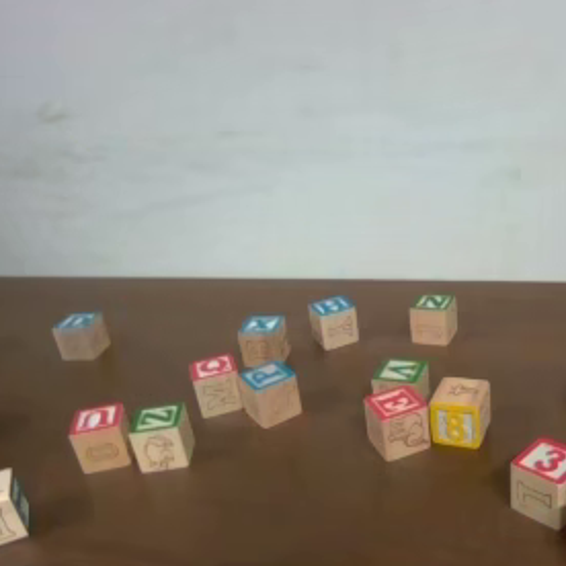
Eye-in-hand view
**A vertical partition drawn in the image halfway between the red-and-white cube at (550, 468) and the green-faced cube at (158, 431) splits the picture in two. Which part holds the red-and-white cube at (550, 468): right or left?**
Right.

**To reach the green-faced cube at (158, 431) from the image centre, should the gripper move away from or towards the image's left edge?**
Towards.

